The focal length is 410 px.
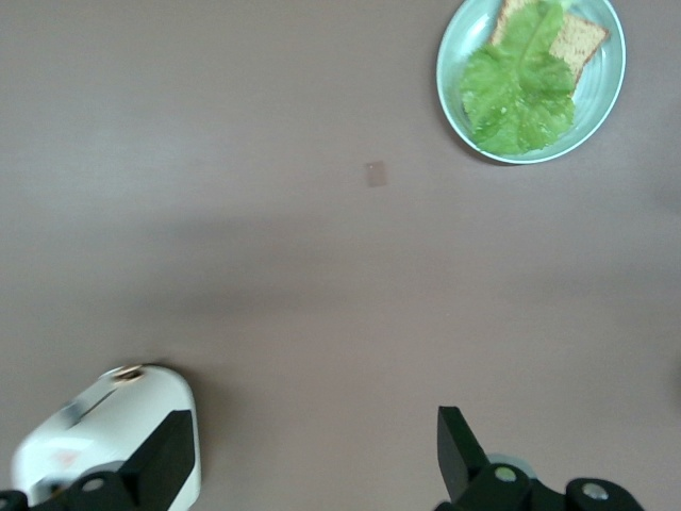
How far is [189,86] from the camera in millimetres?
500

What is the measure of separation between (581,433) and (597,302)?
7.32 inches

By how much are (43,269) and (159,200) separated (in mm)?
201

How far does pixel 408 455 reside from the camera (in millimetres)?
582

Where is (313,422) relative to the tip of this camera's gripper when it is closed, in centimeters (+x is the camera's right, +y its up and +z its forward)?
(-3.3, -16.7, 41.9)

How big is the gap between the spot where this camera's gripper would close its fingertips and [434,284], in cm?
38.6

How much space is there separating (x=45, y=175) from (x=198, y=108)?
0.751 ft

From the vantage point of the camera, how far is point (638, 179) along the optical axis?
0.48 metres

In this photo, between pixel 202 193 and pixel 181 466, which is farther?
pixel 202 193

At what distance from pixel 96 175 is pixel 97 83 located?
0.11 metres

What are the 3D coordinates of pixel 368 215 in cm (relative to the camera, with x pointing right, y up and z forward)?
(3.1, 5.6, 51.6)

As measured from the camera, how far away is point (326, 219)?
1.709ft

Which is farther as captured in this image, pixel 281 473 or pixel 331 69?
pixel 281 473

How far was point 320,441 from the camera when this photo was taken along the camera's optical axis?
23.17 inches

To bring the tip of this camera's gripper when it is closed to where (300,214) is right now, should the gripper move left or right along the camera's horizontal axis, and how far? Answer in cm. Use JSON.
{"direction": "left", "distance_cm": 4.4}

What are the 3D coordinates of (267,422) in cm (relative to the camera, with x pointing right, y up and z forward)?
(-10.9, -23.2, 58.9)

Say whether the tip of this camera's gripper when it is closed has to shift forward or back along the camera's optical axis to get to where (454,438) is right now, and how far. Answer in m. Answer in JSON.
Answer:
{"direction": "back", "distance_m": 0.040}

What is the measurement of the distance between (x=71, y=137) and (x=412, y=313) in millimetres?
493

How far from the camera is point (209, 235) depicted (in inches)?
21.15

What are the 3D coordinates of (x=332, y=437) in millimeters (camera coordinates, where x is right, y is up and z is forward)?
(-16, -252, 586)

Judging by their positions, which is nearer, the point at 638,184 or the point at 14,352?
the point at 638,184

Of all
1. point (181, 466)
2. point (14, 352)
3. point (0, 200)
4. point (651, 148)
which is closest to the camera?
point (181, 466)

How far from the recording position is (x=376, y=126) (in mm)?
493

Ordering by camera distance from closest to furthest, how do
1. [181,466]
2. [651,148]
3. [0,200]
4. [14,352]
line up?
[181,466], [651,148], [0,200], [14,352]

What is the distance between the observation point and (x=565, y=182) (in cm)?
49.0

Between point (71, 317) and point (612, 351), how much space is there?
73.4 cm

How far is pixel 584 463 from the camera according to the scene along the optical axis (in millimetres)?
564
